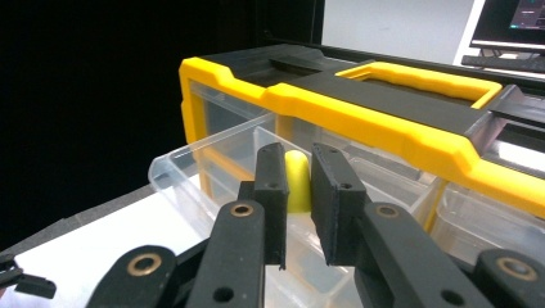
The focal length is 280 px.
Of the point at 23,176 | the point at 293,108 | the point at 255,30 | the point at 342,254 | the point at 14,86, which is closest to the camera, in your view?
the point at 342,254

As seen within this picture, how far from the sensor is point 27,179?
1029mm

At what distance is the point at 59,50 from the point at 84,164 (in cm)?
44.3

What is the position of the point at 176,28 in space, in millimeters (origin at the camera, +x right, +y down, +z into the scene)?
(-393, -516, 1148)

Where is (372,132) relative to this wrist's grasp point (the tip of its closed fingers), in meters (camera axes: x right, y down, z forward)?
(0.048, -0.018, 0.045)

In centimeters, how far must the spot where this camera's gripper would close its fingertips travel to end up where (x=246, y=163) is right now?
9.7

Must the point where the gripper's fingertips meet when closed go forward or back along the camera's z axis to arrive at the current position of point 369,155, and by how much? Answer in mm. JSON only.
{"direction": "forward", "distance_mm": 63}

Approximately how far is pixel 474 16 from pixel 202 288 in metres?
1.546

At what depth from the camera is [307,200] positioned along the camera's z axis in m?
0.094

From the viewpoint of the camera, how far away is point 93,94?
105.3 centimetres

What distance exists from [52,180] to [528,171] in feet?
4.492

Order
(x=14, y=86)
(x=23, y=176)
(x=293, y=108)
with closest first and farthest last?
(x=293, y=108), (x=14, y=86), (x=23, y=176)

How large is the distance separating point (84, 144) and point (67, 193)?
0.224 meters

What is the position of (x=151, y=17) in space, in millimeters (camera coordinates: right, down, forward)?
(-464, -524, 1066)

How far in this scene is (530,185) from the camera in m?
0.115

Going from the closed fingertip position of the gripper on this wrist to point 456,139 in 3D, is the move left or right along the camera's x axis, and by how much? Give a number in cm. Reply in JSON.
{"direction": "right", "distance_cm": 7.9}

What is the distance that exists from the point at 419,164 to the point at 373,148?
35mm

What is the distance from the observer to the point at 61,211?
3.796 ft

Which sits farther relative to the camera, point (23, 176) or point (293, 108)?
point (23, 176)

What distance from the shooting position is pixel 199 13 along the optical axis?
3.862 ft

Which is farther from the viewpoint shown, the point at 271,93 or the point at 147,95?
the point at 147,95

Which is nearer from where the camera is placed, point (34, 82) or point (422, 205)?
point (422, 205)

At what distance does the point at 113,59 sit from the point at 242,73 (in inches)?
40.38

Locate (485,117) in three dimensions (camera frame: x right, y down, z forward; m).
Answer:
(0.122, -0.021, 0.158)

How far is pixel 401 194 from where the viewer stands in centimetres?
15.8

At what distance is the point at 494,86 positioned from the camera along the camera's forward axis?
217mm

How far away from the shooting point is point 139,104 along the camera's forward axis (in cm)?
117.9
